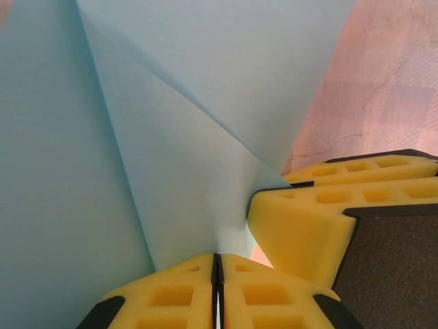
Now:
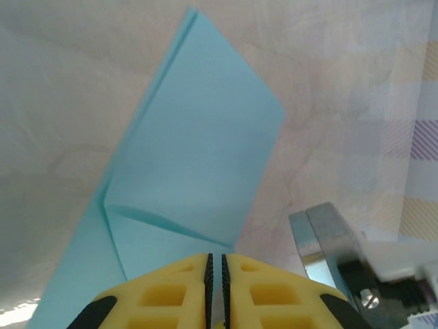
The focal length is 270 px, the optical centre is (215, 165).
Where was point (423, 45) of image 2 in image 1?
out of view
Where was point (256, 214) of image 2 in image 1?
[325, 131]
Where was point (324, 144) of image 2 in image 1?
[408, 68]
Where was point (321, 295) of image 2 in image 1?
on the gripper
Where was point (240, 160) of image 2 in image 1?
[324, 34]
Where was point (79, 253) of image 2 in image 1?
[52, 79]
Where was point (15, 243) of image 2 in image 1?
out of view
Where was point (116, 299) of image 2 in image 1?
on the gripper
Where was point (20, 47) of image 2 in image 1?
out of view
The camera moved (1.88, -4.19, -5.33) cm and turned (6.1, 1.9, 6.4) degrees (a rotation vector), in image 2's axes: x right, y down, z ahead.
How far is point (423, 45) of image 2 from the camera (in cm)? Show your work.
In image 1: out of view, so can't triangulate
Estimated depth ~ 53.0 cm
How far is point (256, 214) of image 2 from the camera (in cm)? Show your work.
In image 1: (325, 131)
Lens distortion: small
With the camera's turn undone = (325, 131) rotated by (-6.1, -1.9, -6.4) degrees = (311, 149)
Parallax in y = 149 - 214 = -65 px
Pixels from centre = 149 - 165 = -16 px
Depth = (focal length * move down - pixels from centre * move ahead) / parallax = (270 * (-4.19) - (-16) * (-5.33)) / (-65) = (-1131.3 - 85.28) / (-65) = -1216.58 / (-65) = 18.7 cm
